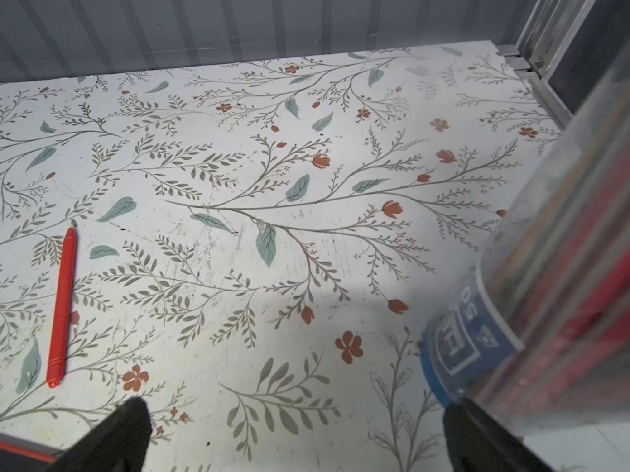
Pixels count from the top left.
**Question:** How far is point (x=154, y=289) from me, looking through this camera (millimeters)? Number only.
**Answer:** 202

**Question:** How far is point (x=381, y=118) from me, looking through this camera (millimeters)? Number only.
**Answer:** 301

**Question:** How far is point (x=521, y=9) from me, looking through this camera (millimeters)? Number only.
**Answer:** 366

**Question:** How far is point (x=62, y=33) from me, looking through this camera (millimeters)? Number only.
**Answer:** 354

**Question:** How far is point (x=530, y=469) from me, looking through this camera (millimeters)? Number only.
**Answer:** 70

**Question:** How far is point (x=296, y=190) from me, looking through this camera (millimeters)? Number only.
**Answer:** 251

